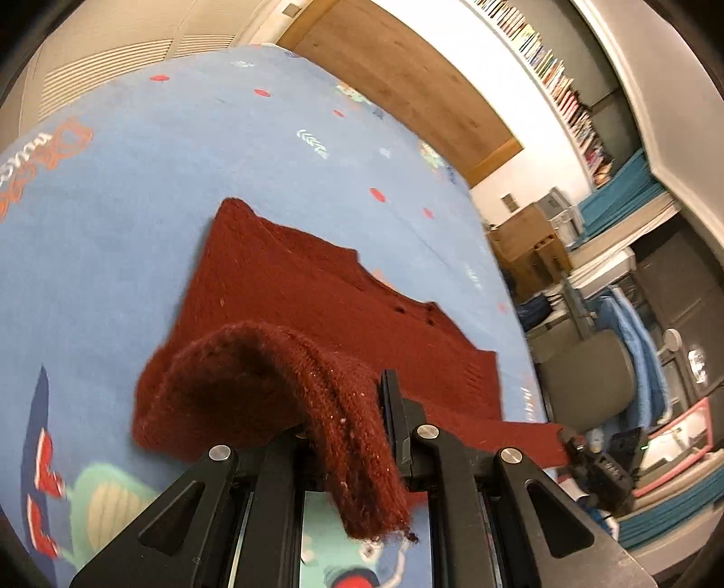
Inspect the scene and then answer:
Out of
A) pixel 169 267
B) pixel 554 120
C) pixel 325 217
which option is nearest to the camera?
pixel 169 267

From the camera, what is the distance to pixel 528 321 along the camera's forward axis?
67.49 inches

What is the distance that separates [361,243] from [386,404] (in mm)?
413

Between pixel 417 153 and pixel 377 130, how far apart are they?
28.8 centimetres

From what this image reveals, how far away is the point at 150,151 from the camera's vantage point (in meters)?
0.265

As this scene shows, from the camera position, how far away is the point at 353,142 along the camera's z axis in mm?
721

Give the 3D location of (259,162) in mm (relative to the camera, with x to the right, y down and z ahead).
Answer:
(-178, -237, 402)

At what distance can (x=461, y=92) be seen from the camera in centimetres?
122.5

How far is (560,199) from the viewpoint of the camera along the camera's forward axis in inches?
60.72

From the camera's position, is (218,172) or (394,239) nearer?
(218,172)

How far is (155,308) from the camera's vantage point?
0.688 feet

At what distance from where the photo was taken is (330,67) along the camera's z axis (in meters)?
1.178

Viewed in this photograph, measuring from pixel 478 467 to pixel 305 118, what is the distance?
785 mm

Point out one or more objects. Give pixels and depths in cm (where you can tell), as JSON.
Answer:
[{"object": "grey chair", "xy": [584, 385], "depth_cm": 83.2}, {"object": "dark red knitted sweater", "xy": [317, 308]}, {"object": "blue patterned bedspread", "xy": [136, 181]}, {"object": "wooden headboard", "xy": [407, 77], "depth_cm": 120.3}]

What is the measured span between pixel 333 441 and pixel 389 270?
0.444 m

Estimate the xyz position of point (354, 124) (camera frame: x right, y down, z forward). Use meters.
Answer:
(-0.035, -0.635, 0.839)

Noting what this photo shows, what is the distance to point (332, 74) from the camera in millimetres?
1212

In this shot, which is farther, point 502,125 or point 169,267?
point 502,125
